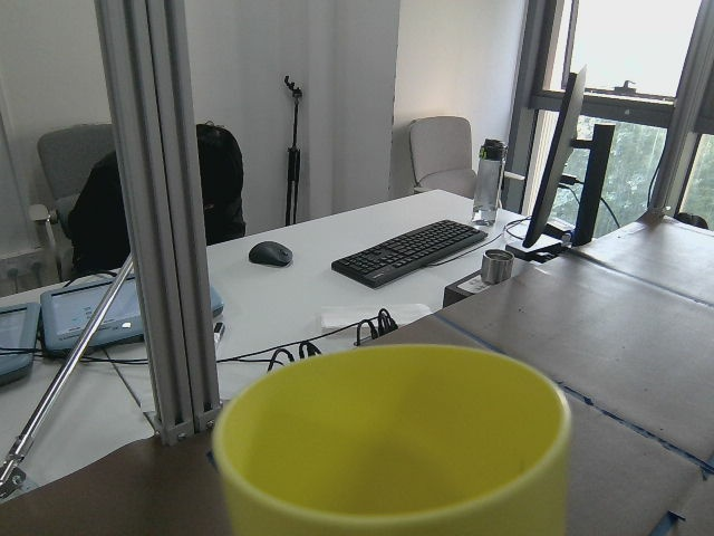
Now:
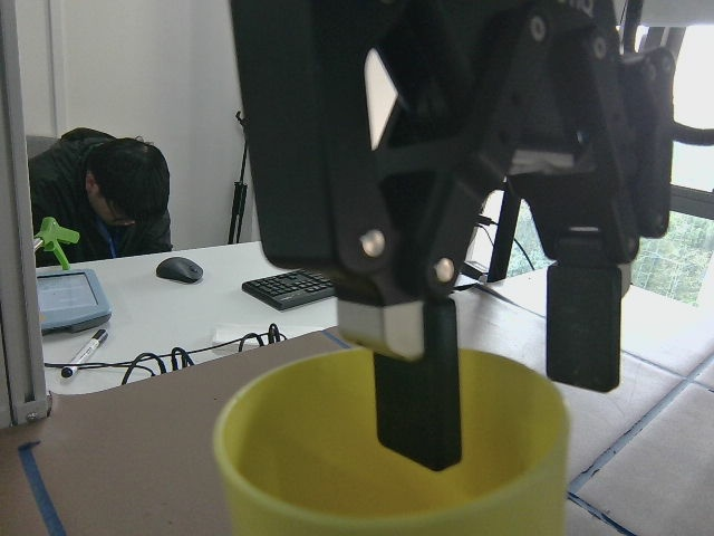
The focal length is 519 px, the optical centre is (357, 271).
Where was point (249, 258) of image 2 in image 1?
[330, 235]
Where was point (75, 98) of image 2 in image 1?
hidden
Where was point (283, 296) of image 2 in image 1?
[374, 273]
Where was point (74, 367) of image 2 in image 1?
hidden
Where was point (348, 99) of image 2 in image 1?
moved
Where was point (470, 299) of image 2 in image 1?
[565, 267]
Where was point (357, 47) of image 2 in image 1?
moved
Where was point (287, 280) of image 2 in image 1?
[373, 256]
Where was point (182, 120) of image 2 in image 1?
[233, 92]
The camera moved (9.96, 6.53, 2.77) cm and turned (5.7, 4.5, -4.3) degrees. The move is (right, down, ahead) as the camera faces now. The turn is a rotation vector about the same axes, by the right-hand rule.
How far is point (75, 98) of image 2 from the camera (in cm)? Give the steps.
Same point in image 1: hidden, so can't triangulate
Depth by eye: about 212.5 cm
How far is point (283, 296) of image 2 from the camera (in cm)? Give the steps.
Same point in image 1: (374, 273)
Lens distortion: small
Corrected for the turn = (374, 273) rotated by (-5.7, -4.5, 4.3) degrees = (331, 325)
Parallax in x = 331 - 283 = 48 px
Pixels from centre = 331 - 357 = -26 px
Depth = (focal length * move right - pixels from centre * move ahead) / parallax = (519 * 9.96 - (-26) * 2.77) / 48 = (5169.24 - (-72.02)) / 48 = 5241.26 / 48 = 109.2 cm
